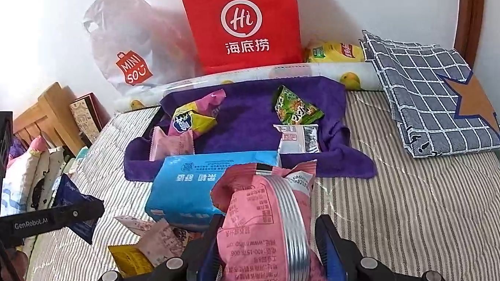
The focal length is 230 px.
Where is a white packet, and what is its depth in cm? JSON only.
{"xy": [298, 139], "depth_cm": 31.7}
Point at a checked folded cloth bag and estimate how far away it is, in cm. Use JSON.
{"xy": [433, 91], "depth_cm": 33.9}
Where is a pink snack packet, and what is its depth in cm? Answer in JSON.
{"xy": [263, 235], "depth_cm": 8.9}
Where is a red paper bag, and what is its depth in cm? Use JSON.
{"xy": [243, 20], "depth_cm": 38.7}
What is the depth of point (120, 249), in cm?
19.7
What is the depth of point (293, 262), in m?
0.086
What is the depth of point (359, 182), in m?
0.288
